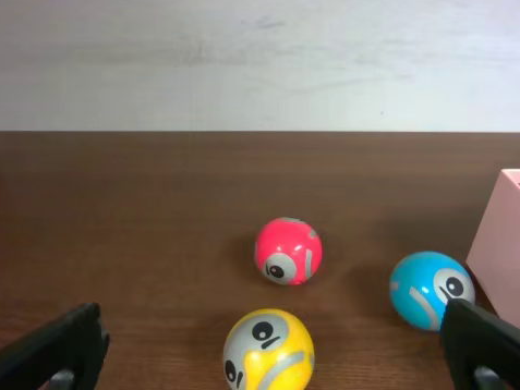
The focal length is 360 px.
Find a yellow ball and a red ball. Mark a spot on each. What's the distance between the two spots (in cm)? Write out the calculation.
Yellow ball: pixel (269, 348), depth ≈ 20.3 cm
Red ball: pixel (289, 244), depth ≈ 29.1 cm
Gap in the image plane ≈ 4.9 cm
Depth gap = 29.1 - 20.3 = 8.8 cm
Distance = sqrt(gap in the image plane^2 + depth gap^2) = sqrt(4.9^2 + 8.8^2) = 10.1 cm
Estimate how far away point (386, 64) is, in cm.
55.4
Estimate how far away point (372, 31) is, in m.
0.529
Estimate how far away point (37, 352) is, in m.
0.069
